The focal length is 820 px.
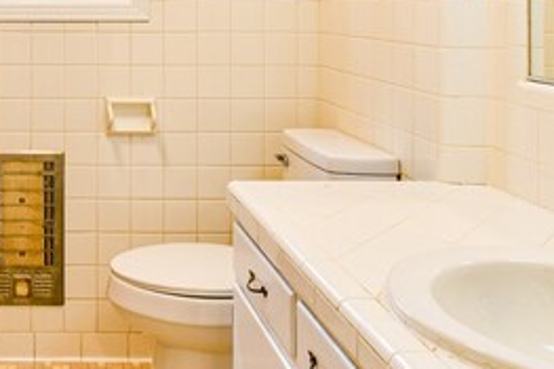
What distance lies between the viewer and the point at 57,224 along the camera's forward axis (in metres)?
2.71

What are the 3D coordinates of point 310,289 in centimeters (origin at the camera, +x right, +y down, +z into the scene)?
(5, 16, 129)

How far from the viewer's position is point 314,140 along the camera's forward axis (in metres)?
2.45

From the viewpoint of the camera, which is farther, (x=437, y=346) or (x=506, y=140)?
(x=506, y=140)

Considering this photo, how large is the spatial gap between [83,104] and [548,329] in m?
1.80

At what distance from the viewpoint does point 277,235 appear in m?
1.47

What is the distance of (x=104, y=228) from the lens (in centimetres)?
275

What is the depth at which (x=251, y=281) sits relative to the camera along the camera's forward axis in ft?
5.57

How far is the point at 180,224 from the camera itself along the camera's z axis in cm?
279

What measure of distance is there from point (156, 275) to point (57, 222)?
25.6 inches

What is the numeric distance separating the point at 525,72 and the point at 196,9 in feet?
4.09

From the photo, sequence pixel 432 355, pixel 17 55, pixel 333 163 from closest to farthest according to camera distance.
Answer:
pixel 432 355, pixel 333 163, pixel 17 55

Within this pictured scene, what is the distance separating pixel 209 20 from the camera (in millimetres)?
2716

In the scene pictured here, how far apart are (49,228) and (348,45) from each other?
3.79 feet

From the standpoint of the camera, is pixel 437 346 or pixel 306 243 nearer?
pixel 437 346

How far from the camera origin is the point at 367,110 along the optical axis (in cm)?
237

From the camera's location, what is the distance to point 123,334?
2814 mm

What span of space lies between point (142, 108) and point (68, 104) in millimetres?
249

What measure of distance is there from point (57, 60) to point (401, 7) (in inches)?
46.2

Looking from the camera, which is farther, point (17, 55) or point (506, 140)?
point (17, 55)

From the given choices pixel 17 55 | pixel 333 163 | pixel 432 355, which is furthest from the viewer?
pixel 17 55

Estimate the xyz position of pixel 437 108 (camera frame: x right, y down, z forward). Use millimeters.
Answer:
(366, -180, 1952)

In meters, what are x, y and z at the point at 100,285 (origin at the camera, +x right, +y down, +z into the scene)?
(-0.60, 0.34, 2.78)
